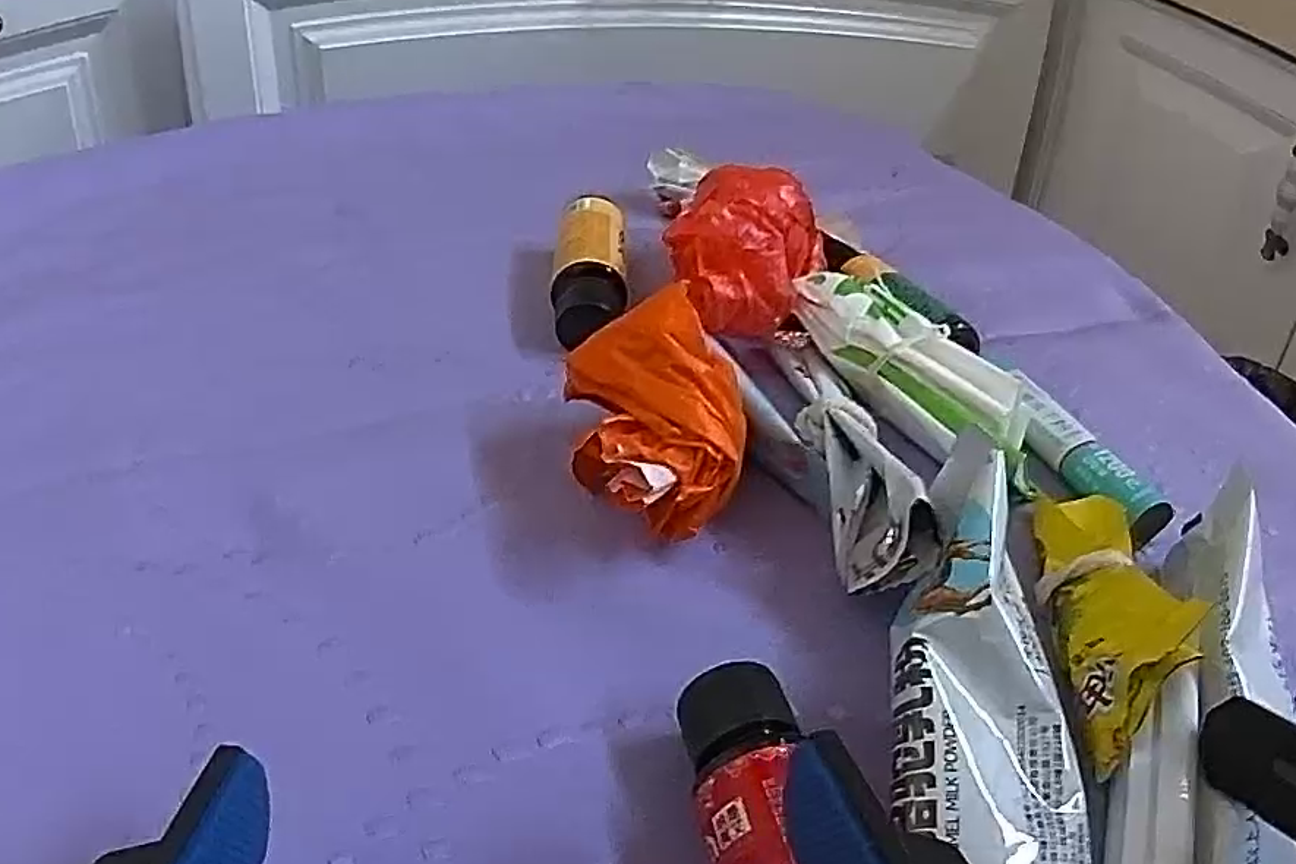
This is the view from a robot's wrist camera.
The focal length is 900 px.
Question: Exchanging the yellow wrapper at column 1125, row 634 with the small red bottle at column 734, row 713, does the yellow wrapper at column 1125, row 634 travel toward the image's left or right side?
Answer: left

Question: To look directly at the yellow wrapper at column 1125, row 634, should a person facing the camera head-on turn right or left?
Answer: left

